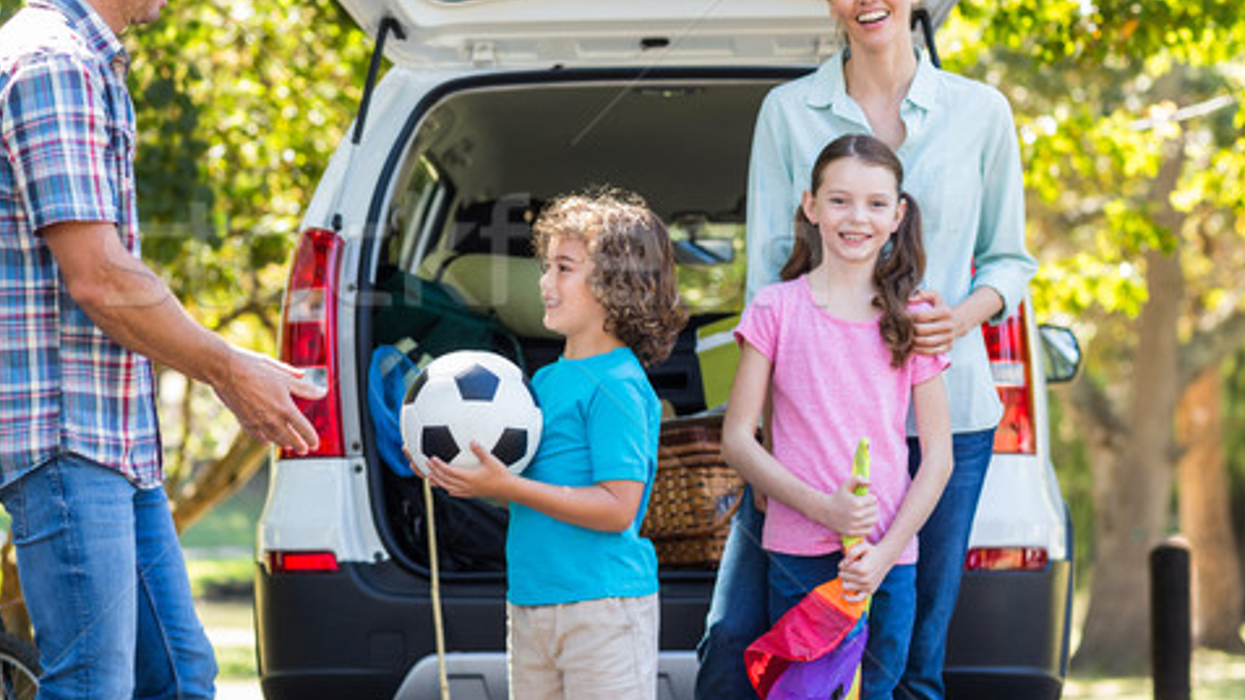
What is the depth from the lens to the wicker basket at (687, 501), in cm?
788.2
